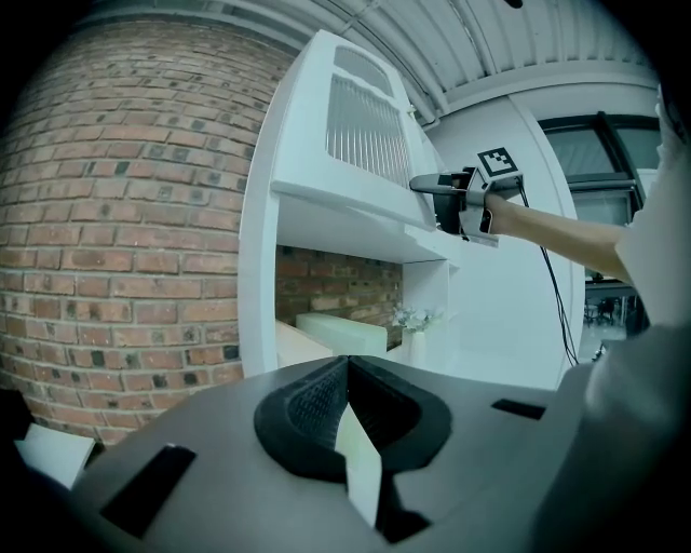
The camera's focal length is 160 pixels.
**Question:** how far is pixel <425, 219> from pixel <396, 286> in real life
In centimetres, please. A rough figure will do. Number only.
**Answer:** 65

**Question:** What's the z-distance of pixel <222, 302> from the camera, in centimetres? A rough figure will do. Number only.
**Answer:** 35

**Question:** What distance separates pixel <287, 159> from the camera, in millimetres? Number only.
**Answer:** 156

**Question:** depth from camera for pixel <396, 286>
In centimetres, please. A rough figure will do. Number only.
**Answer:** 90

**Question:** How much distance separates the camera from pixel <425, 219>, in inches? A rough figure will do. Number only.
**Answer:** 11

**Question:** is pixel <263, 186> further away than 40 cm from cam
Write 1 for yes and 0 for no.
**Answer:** 0

